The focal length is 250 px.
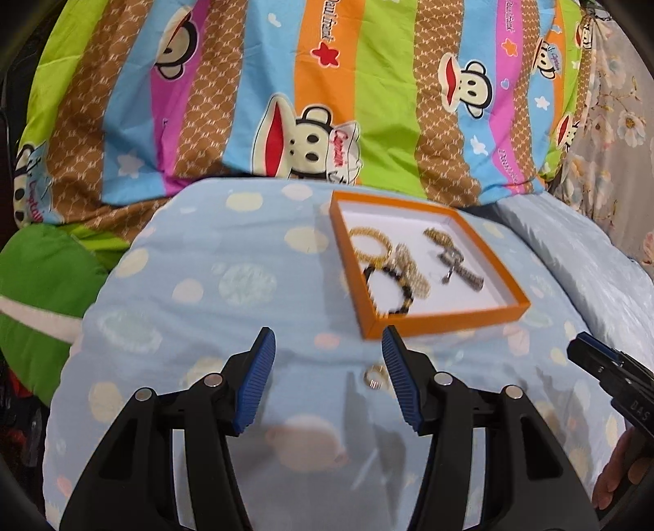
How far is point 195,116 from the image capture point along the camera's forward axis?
1.306ft

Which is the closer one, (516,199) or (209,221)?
(209,221)

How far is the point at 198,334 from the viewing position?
172 millimetres

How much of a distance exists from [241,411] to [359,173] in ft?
1.55

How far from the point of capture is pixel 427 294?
9.66 inches

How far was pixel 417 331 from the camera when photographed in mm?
197

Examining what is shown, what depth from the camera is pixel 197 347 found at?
16.3 centimetres

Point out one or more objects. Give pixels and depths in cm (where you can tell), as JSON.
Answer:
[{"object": "striped cartoon-monkey blanket", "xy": [327, 102], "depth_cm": 42.1}, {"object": "green cloth", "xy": [37, 286]}, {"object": "gold bangle", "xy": [370, 244]}, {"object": "small gold earring", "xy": [374, 378], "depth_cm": 17.1}, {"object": "pearl bracelet", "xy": [413, 270]}, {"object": "black bead bracelet", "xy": [393, 286]}]

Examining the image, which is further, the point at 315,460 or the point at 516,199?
the point at 516,199

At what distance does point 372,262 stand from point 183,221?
231mm

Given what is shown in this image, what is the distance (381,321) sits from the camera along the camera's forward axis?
0.582ft

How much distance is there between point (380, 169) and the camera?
0.49 meters

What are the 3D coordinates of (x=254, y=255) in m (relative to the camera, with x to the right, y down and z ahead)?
(-0.074, -0.010, 0.249)

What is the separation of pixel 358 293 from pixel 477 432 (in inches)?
6.25

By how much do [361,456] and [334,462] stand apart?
0.058 feet

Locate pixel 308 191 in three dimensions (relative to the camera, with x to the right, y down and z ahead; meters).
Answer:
(-0.027, -0.113, 0.374)

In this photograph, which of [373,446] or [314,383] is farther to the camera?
[314,383]

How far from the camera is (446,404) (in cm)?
6.2
